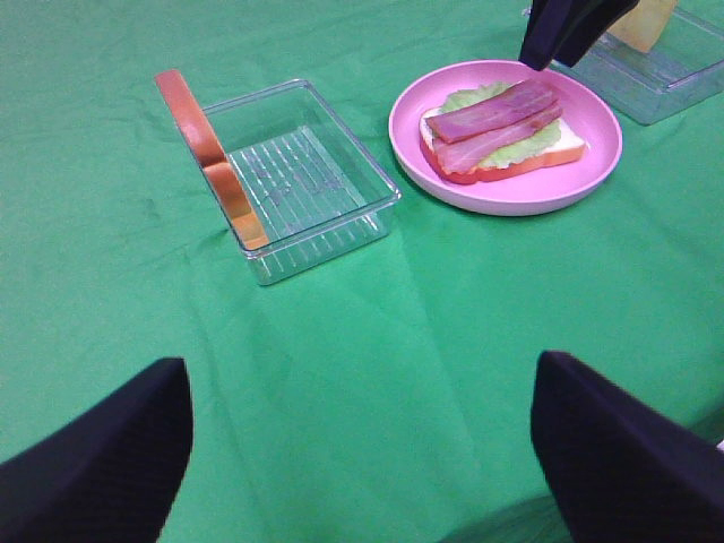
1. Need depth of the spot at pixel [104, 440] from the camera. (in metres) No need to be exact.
0.08
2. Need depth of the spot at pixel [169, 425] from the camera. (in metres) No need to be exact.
0.11
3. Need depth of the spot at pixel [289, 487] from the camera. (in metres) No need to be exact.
0.34
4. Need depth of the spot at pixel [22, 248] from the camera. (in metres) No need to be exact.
0.48
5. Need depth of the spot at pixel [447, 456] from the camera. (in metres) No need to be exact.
0.35
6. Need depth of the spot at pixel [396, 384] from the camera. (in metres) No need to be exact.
0.39
